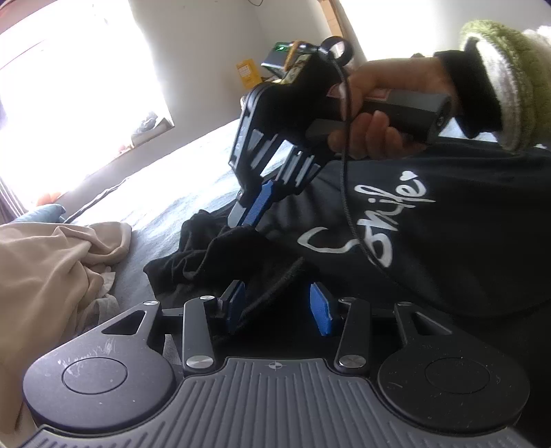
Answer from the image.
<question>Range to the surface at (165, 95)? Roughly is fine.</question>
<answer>Roughly 177 cm</answer>
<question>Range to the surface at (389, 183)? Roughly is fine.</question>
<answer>Roughly 28 cm</answer>
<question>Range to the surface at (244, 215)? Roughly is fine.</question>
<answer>Roughly 26 cm</answer>
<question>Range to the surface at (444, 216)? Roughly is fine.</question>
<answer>Roughly 20 cm</answer>
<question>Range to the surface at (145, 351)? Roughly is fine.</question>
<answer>Roughly 6 cm</answer>
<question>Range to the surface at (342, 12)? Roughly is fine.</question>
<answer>Roughly 145 cm</answer>
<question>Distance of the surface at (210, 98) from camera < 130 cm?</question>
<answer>No</answer>
